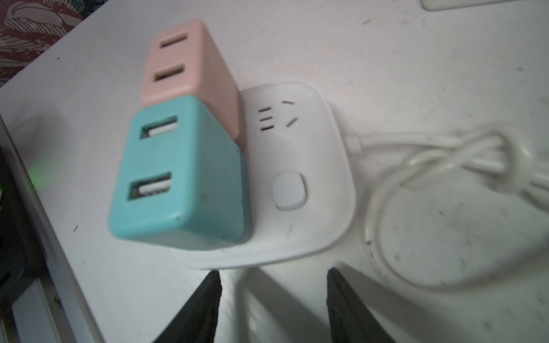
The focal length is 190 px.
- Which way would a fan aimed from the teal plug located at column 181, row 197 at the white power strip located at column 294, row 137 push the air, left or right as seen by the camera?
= right
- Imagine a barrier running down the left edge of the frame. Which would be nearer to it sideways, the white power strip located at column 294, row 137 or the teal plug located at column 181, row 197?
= the teal plug
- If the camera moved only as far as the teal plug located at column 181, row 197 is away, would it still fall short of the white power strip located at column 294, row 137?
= yes
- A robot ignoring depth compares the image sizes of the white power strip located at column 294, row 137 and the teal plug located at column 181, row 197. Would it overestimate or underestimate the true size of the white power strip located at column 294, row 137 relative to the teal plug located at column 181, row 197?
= underestimate
